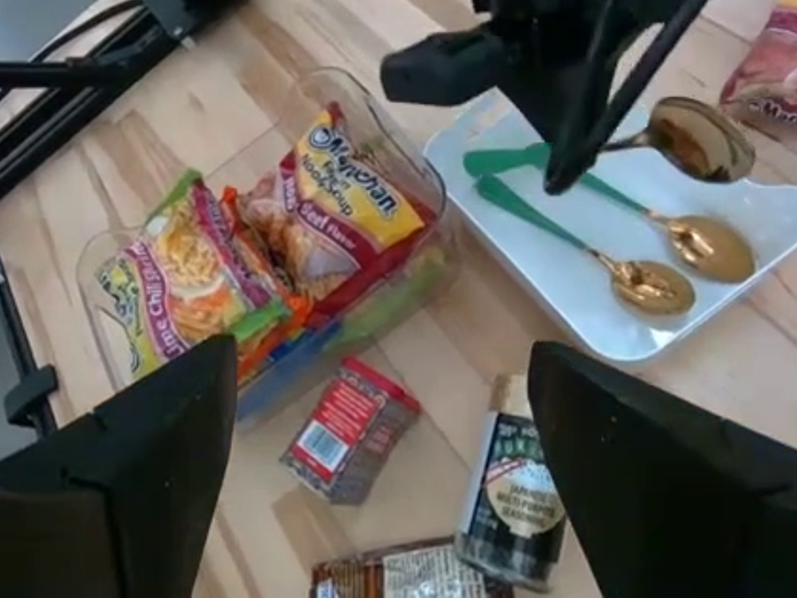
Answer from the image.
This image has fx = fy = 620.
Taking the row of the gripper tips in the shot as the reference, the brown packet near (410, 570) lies below it.
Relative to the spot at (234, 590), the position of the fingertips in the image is higher.
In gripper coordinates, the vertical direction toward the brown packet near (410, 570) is down.
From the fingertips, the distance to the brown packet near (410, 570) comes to 331mm.
